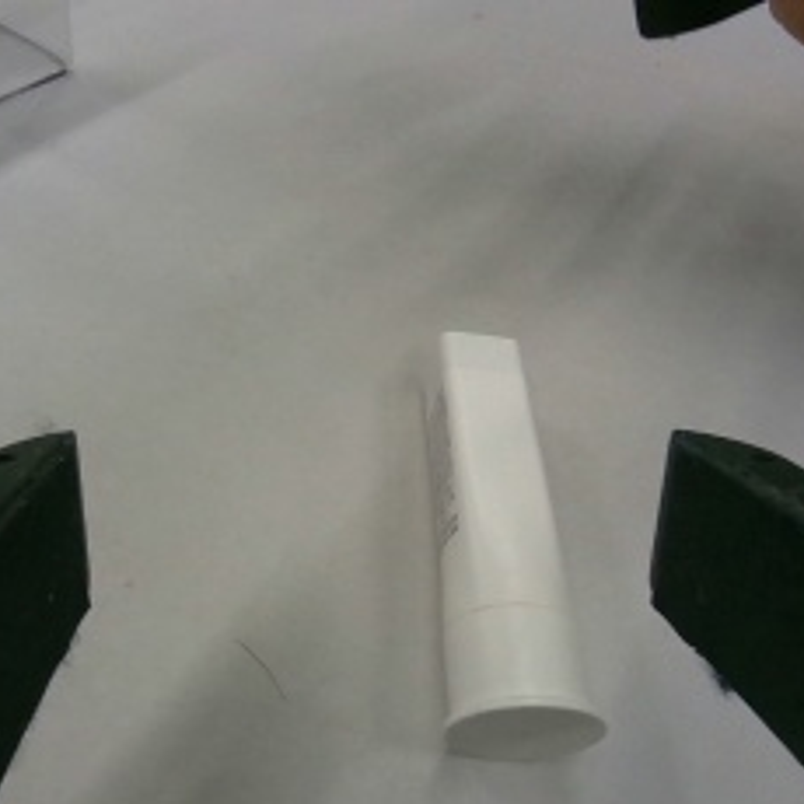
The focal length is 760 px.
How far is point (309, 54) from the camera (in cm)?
29.1
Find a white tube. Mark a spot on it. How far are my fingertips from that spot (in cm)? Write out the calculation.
Where the fingertips would meet: pixel (375, 470), depth ≈ 11.4 cm
White tube: pixel (526, 718), depth ≈ 12.2 cm
Ahead = object depth − fingertip depth = 12.2 − 11.4 = 0.8 cm
Right of the fingertips ≈ 2.5 cm
Down from the fingertips ≈ 4.1 cm
Total distance = √(ahead² + right² + down²) = √(0.8² + 2.5² + 4.1²) = 4.9 cm
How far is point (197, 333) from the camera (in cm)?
19.1
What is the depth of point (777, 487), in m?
0.08
